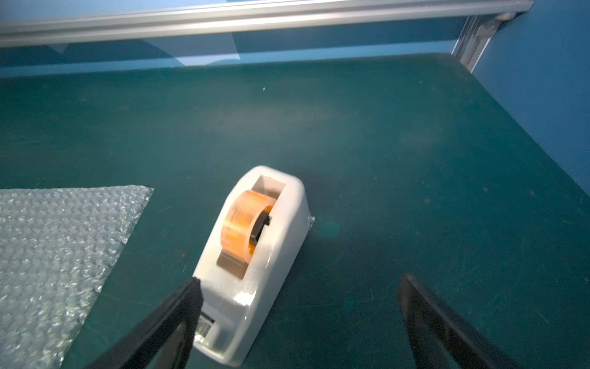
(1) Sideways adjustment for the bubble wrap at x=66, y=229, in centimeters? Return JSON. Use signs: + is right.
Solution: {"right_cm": -22.6}
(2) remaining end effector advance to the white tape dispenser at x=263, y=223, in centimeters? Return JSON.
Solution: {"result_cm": 5.1}
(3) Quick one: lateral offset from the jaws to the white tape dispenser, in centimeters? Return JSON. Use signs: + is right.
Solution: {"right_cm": -2.1}
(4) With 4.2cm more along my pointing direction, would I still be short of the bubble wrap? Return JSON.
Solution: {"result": true}
